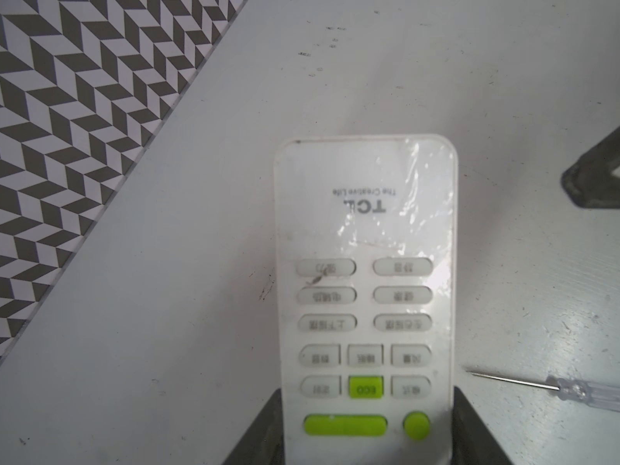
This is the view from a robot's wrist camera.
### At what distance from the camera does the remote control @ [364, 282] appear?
Around 7.4 cm.

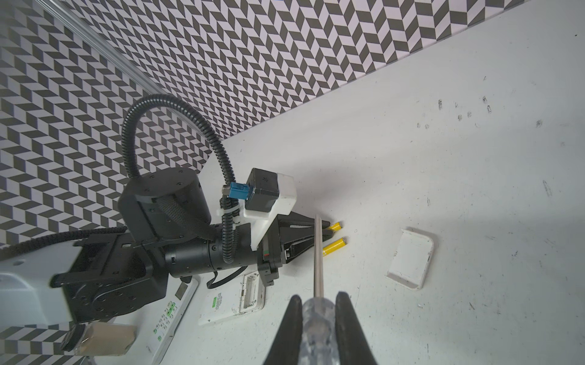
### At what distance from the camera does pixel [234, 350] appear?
Around 29.3 cm.

